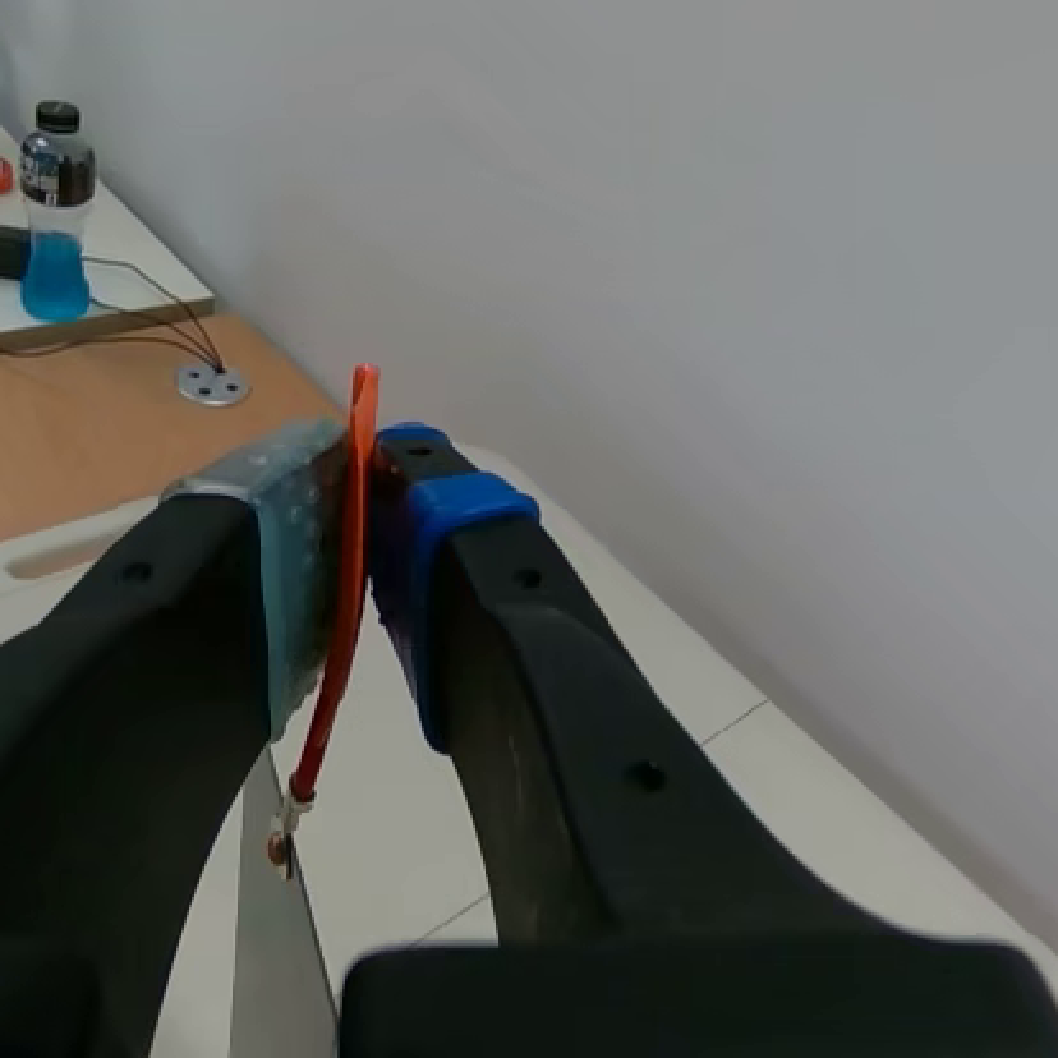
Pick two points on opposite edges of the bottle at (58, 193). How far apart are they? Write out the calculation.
True span ≈ 22.3 cm
Endpoints: (58, 103), (58, 320)
Apparent span = 320 - 103 = 217 px
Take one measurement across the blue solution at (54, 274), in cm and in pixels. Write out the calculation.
True span ≈ 8.9 cm
Endpoints: (54, 233), (54, 320)
Apparent span = 320 - 233 = 87 px
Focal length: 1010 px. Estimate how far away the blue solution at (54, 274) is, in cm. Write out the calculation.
Depth = focal length × true span / apparent span = 1010 × 8.9 / 87 = 103.3 cm
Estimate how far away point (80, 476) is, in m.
0.88
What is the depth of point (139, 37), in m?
1.15
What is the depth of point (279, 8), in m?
0.95
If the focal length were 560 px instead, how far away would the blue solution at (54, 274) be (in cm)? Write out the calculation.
Depth = focal length × true span / apparent span = 560 × 8.9 / 87 = 57.3 cm
